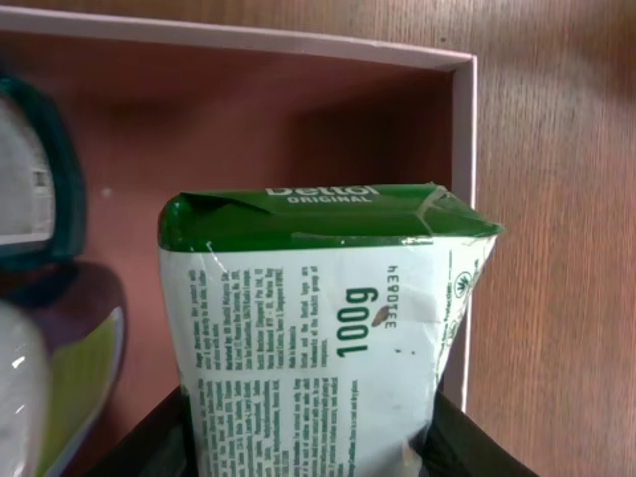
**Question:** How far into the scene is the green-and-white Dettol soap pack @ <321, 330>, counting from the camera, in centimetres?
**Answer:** About 6.4 cm

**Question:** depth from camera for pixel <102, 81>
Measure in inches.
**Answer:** About 6.8 in

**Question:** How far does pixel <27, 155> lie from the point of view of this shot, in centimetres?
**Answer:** About 14.9 cm

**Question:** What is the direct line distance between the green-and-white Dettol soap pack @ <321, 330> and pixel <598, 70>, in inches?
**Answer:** About 10.5 in

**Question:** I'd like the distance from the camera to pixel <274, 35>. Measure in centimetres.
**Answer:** About 12.9 cm

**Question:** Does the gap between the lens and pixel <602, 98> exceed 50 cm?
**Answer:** No

